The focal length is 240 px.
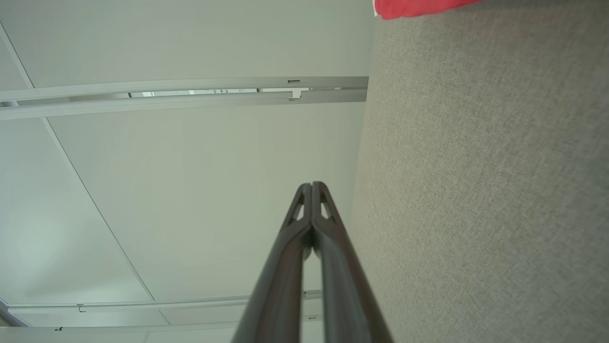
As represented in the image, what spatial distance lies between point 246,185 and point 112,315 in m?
1.272

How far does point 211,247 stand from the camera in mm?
1019

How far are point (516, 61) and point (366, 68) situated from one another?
0.607 metres

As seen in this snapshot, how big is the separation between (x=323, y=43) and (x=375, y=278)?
23.18 inches

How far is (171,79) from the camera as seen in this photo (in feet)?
2.168

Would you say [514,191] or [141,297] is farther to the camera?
[141,297]

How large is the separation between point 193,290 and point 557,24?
1.450m

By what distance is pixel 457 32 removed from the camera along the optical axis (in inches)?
6.56

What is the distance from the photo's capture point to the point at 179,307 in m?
1.268

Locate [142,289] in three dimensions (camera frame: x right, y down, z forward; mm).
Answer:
(-834, 606, 1173)

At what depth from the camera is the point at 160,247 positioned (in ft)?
3.304

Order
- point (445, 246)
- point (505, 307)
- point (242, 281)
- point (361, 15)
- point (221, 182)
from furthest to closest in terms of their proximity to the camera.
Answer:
point (242, 281)
point (221, 182)
point (361, 15)
point (445, 246)
point (505, 307)

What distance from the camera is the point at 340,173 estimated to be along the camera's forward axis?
0.857 meters

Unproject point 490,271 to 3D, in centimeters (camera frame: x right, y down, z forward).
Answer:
(12.3, 6.7, 15.3)

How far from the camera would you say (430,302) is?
222 mm

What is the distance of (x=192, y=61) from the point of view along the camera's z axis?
641mm

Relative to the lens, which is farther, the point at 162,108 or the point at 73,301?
the point at 73,301

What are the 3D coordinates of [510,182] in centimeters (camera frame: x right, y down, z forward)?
(12.1, 0.6, 13.6)

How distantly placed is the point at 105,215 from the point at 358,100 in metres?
1.051

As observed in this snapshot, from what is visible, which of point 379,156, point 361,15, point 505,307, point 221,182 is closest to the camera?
point 505,307

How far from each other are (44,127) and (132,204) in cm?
36.3

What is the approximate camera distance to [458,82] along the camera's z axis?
0.170 metres

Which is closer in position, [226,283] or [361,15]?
[361,15]
